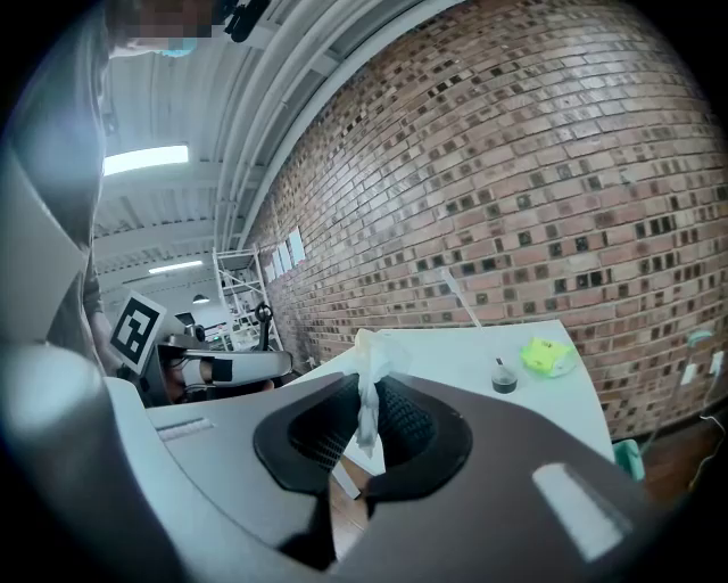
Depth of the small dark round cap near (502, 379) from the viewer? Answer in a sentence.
Its depth is about 10.0 inches.
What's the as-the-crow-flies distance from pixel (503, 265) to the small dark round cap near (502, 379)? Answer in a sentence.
That's roughly 16.3 inches.
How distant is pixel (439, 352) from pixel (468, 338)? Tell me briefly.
Just about 4.8 inches.
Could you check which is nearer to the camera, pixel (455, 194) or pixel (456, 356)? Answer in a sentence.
Pixel (456, 356) sits closer.
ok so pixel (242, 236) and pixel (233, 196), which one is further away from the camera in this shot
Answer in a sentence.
The more distant is pixel (242, 236).
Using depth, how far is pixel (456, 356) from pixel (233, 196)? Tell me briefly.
Roughly 110.8 inches in a straight line.
